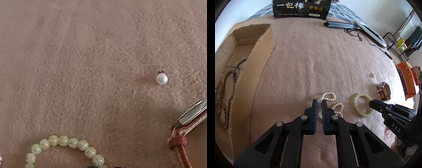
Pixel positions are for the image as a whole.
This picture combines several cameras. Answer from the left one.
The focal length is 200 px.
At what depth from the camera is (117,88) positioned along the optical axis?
152 mm

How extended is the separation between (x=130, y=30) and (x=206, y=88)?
8.7 cm

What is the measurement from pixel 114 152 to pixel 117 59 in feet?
0.256

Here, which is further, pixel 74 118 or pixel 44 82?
pixel 44 82

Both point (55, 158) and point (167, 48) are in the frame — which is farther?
point (167, 48)

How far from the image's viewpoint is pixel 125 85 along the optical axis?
5.98 inches

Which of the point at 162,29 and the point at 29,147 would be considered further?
the point at 162,29

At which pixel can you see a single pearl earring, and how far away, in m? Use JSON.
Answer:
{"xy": [162, 78], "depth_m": 0.145}

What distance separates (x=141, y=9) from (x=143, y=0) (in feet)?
0.057

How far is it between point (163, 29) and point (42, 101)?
5.00 inches

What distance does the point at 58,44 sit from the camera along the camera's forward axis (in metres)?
0.188

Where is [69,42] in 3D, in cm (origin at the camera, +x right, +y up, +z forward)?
(-3.2, 4.1, 18.7)

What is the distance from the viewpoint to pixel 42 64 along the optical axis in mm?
178

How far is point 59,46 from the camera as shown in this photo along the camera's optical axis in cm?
18.6

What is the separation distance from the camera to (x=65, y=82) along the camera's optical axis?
0.533 ft

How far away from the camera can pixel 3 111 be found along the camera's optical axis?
6.24 inches

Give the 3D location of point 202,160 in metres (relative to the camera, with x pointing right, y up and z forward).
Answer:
(0.068, -0.049, 0.114)

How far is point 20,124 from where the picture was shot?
14.9 cm
